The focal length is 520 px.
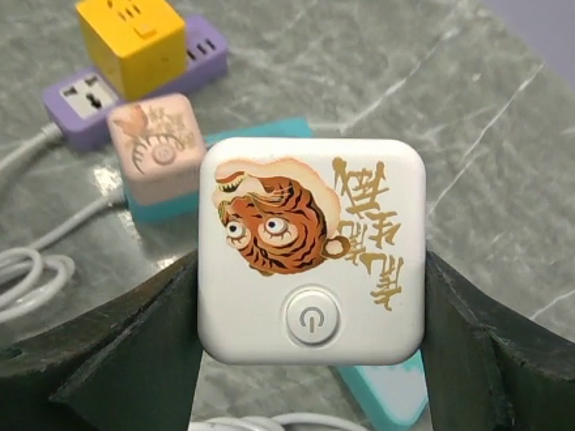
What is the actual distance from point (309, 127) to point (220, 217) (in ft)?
1.077

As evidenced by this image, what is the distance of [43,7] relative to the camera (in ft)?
1.594

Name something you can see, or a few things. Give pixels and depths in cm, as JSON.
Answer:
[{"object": "purple strip", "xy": [79, 97], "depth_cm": 42.2}, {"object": "pink cube", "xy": [157, 136], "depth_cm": 35.0}, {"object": "yellow cube", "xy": [131, 34], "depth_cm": 38.2}]

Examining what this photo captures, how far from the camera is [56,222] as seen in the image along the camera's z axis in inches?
16.17

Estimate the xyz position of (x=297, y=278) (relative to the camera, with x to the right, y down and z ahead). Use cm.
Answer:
(0.3, 1.5, 12.4)

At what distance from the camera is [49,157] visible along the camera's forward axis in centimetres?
43.0

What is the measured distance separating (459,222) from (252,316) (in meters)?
0.380

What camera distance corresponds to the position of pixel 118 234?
41.4cm

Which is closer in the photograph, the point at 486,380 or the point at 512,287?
the point at 486,380

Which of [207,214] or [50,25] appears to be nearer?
[207,214]

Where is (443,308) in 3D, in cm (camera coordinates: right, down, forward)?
(3.4, 2.0, 10.9)

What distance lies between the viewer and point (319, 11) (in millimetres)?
538

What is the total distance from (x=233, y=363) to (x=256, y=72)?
405 millimetres

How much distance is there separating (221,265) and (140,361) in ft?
0.104

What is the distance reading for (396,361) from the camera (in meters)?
0.125

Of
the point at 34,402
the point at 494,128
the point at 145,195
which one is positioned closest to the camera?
the point at 34,402

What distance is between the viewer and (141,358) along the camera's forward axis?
101 mm

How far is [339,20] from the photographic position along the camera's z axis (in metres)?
0.537
